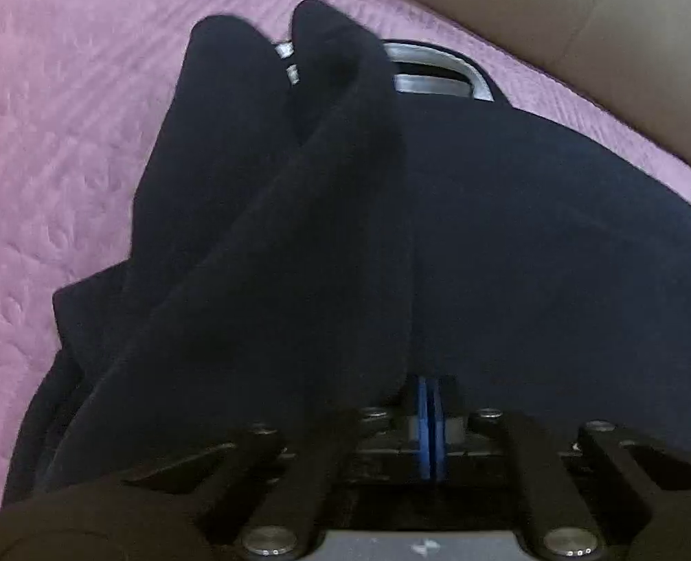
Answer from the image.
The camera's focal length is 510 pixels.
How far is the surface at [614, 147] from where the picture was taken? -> 43.1 centimeters or so.
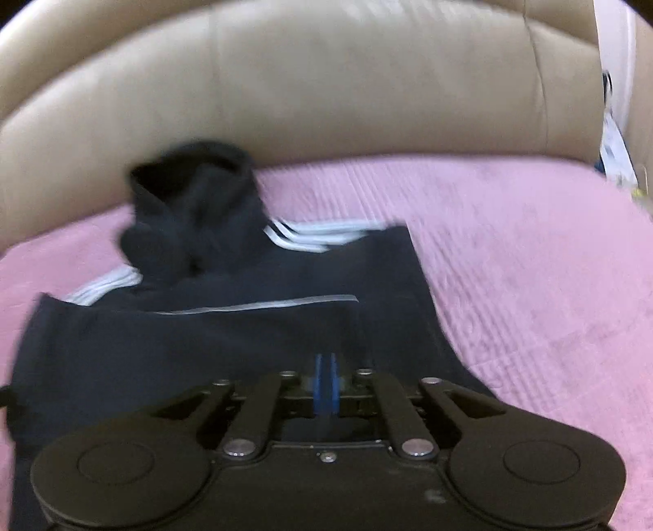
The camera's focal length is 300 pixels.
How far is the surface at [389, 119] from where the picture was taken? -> 46.7 centimeters or so.
